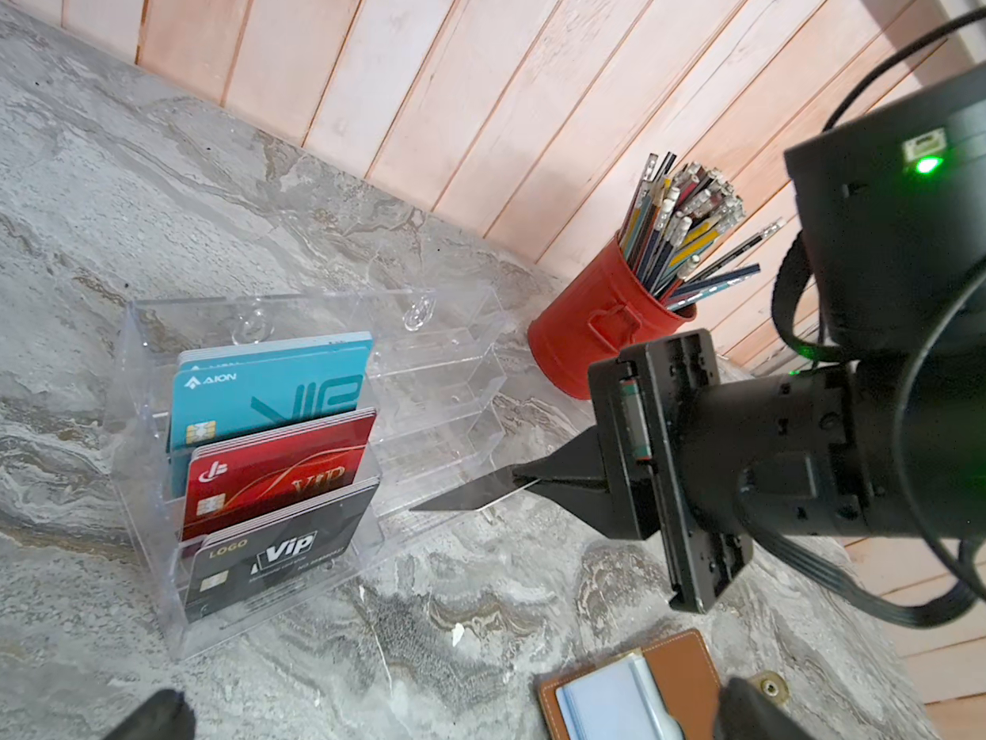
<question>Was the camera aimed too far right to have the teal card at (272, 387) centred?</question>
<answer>yes</answer>
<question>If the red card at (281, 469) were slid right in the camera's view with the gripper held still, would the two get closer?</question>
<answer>yes</answer>
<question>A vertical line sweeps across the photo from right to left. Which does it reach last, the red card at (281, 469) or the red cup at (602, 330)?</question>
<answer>the red card</answer>
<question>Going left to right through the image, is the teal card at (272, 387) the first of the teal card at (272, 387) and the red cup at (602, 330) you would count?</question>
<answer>yes</answer>
